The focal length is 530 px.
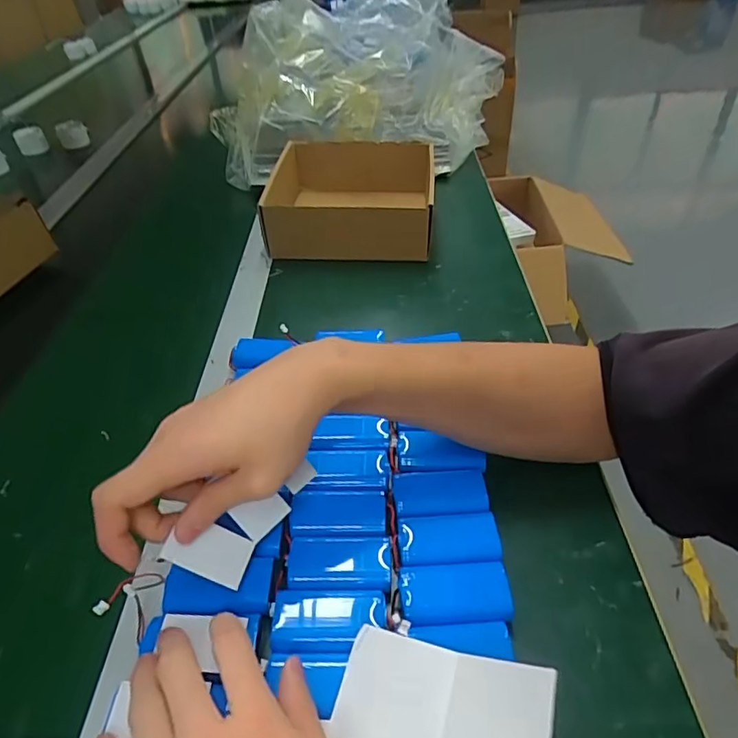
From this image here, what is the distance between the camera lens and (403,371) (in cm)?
33.1

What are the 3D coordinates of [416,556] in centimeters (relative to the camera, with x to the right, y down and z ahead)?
(3.1, 12.1, 34.3)

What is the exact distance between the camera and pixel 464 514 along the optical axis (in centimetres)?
36.5

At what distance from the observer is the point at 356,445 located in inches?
16.14

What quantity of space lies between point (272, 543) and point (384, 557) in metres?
0.08

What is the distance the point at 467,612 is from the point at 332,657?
0.08 m

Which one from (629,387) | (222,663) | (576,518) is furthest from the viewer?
(576,518)

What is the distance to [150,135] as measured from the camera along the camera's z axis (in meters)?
0.77

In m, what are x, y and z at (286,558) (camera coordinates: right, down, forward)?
(-0.056, 0.127, 0.355)

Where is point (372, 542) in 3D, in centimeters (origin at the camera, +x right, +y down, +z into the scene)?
(0.2, 11.6, 35.4)

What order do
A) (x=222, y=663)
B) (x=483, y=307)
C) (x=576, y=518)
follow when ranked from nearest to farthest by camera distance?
1. (x=222, y=663)
2. (x=576, y=518)
3. (x=483, y=307)

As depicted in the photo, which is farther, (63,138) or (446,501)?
(63,138)

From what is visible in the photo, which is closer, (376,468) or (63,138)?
(376,468)

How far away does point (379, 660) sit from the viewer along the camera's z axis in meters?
0.28

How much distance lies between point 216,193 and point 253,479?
65.5 centimetres

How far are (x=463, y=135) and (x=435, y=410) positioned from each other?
58.8 cm

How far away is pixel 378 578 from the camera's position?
1.101ft

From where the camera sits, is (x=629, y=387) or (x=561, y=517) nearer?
(x=629, y=387)

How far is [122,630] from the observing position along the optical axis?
32.8 centimetres

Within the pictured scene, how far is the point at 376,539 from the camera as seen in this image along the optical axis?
13.99 inches

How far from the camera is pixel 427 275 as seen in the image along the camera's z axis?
1.983ft

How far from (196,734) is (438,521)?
0.19 metres

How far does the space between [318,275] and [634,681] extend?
479 millimetres
